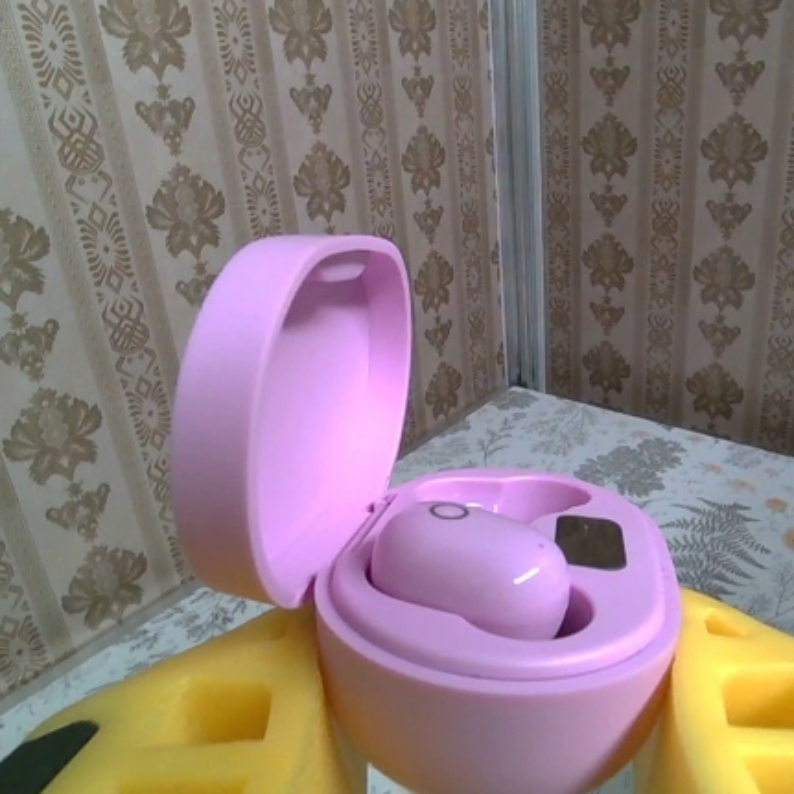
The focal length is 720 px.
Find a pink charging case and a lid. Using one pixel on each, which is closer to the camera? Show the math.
Pink charging case: pixel (478, 717), depth ~ 6.1 cm
Lid: pixel (288, 409), depth ~ 8.6 cm
Depths: 6.1 < 8.6
Answer: pink charging case
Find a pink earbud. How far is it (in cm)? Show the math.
Pixel: (472, 564)
Opposite edges: (382, 532), (568, 599)
Size in the image = sqrt((568 - 382)**2 + (599 - 532)**2) = 198 px
True size ~ 2.0 cm
Distance = focal length * true size / size in the image = 720 * 2.0 / 198 = 7.3 cm
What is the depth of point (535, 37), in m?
0.810
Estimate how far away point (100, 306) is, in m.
0.528
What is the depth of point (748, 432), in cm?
82.2
